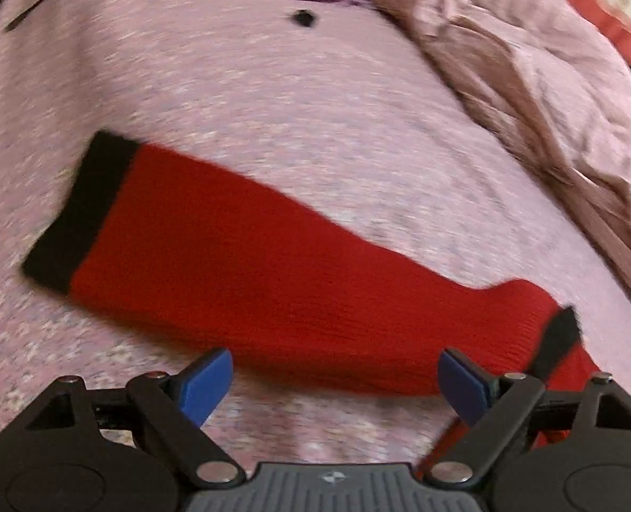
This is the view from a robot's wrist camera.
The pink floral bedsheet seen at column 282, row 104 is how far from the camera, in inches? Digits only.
12.9

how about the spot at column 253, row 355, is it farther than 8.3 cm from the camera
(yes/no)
Yes.

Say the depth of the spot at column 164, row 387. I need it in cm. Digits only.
9.5

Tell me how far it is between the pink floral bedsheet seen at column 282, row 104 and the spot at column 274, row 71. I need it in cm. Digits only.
5.3

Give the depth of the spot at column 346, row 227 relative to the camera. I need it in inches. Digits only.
11.0

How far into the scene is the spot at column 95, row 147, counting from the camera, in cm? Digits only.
21.9

